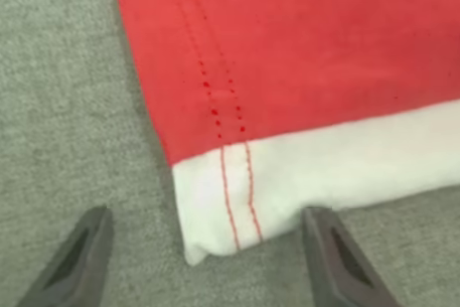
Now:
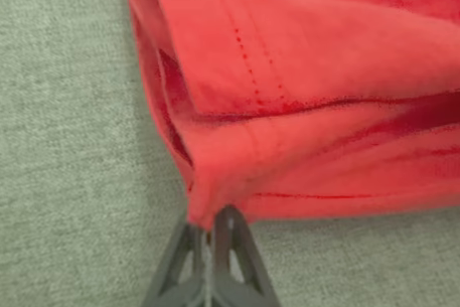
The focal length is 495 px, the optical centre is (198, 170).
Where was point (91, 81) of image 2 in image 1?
out of view
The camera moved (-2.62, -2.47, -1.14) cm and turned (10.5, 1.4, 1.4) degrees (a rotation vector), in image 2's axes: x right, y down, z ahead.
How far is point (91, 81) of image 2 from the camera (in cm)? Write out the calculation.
In image 1: out of view, so can't triangulate
Depth ≈ 13.3 cm
